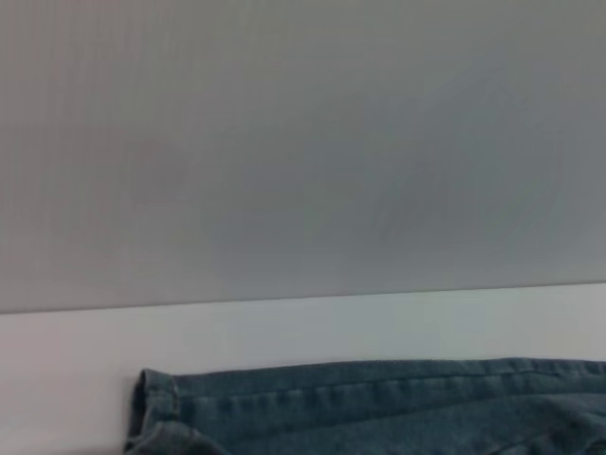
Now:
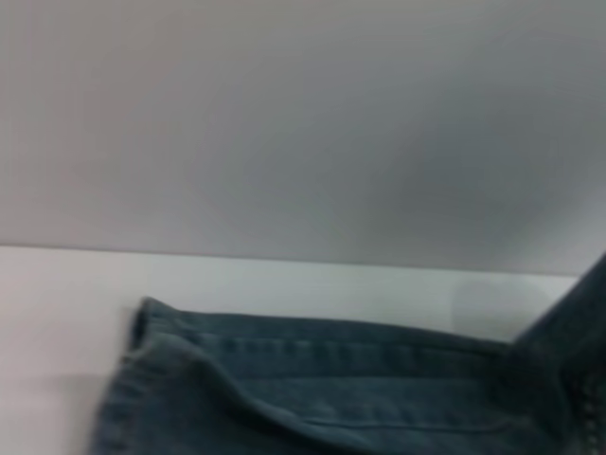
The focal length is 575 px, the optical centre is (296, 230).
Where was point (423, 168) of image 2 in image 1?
[404, 207]
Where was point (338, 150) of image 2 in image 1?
[319, 199]
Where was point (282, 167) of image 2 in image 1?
[267, 218]
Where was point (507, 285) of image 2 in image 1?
[496, 300]
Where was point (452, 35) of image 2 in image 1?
[421, 95]
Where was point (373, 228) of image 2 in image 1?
[360, 261]
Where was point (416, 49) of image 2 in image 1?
[386, 110]
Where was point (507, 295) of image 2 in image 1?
[496, 310]
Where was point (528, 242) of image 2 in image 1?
[516, 259]
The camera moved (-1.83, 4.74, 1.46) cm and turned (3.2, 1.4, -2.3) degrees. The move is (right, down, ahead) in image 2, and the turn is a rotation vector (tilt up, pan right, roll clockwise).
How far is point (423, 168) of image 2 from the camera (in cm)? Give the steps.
In image 1: (404, 207)
Lens distortion: small
Without the rotation = (404, 207) rotated by (-3.2, -1.4, 2.3) degrees = (390, 243)
Shift in y = 243 - 168 = 75 px
Pixels from centre = 243 - 230 = 13 px
Depth = (focal length × move down - pixels from centre × move ahead) / shift = (575 × 4.74 - 13 × 1.46) / 75 = (2725.5 - 18.98) / 75 = 2706.52 / 75 = 36.1 cm
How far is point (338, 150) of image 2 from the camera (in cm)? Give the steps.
In image 1: (319, 199)
Lens distortion: small
Without the rotation = (319, 199) rotated by (-3.2, -1.4, 2.3) degrees = (305, 232)
Shift in y = 232 - 150 = 82 px
Pixels from centre = 232 - 230 = 2 px
Depth = (focal length × move down - pixels from centre × move ahead) / shift = (575 × 4.74 - 2 × 1.46) / 82 = (2725.5 - 2.92) / 82 = 2722.58 / 82 = 33.2 cm
